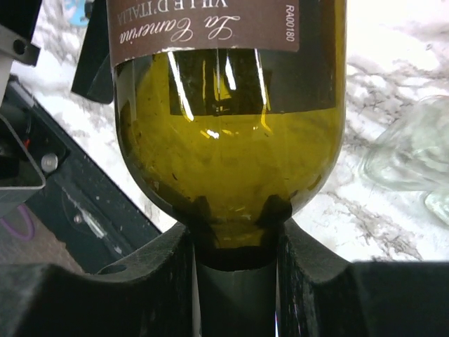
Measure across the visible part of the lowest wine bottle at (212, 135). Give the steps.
Physical span ≈ 7.5 cm
Opposite edges: (118, 135), (342, 135)
Span in the image = 342 − 118 = 224 px
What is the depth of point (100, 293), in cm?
4.6
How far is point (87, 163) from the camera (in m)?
0.463
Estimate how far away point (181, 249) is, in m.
0.092
